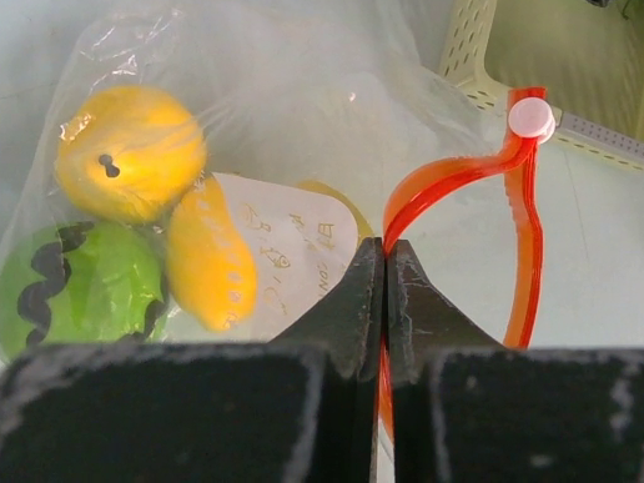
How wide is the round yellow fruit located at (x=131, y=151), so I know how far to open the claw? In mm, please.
72 mm, roughly.

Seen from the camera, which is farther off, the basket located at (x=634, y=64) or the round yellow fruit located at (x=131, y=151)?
The basket is farther.

